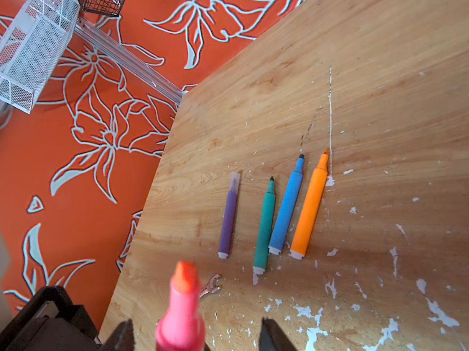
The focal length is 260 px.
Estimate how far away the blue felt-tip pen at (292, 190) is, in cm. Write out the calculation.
Actual span ≈ 12.3 cm
Edge pixels: (273, 253), (303, 155)
Span in pixels = √((303 − 273)² + (253 − 155)²) = 102 px
Depth = focal length × actual span ÷ span in pixels = 260 × 12.3 ÷ 102 = 31.4 cm
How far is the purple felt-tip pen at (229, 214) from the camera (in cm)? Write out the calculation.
Actual span ≈ 13.5 cm
Edge pixels: (223, 258), (236, 172)
Span in pixels = √((236 − 223)² + (258 − 172)²) = 87 px
Depth = focal length × actual span ÷ span in pixels = 260 × 13.5 ÷ 87 = 40.3 cm
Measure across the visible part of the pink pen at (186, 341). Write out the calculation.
Actual span ≈ 1.4 cm
Edge pixels: (156, 341), (204, 342)
Span in pixels = √((204 − 156)² + (342 − 341)²) = 48 px
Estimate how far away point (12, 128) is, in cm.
64.2
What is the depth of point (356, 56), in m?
0.33
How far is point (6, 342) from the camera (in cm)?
13.4
